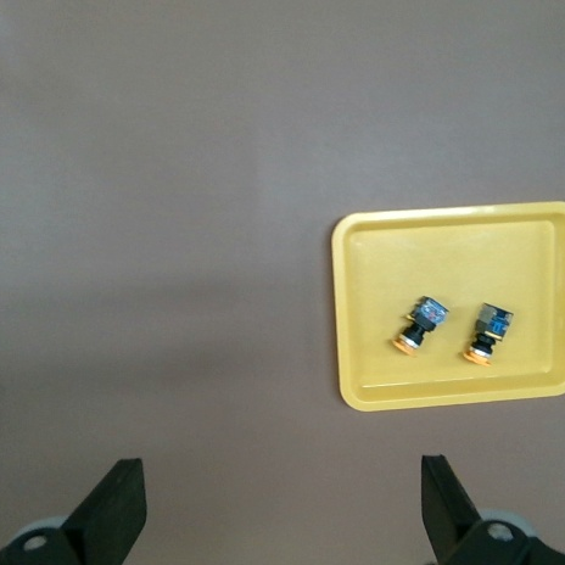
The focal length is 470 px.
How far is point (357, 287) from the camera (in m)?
0.636
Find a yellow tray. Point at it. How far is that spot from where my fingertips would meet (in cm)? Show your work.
Where the fingertips would meet: at (283, 465), depth ≈ 16.4 cm
Yellow tray: at (508, 256), depth ≈ 64.1 cm
Forward = object depth - fingertip depth = 64.1 - 16.4 = 47.7 cm
Right of the fingertips ≈ 27.5 cm
Down from the fingertips ≈ -11.1 cm
Distance = √(forward² + right² + down²) = √(47.7² + 27.5² + (-11.1)²) = 56.2 cm
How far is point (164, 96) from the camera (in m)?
0.585
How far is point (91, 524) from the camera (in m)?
0.115
